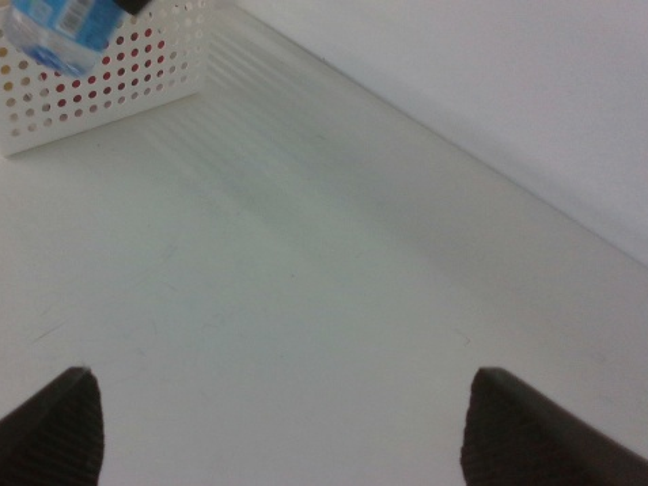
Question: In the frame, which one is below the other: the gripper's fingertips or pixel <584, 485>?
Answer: Pixel <584, 485>

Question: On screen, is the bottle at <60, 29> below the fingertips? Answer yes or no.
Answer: No

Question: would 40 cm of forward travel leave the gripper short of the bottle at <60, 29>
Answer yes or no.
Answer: No

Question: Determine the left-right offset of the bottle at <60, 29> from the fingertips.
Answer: Left by 131 mm

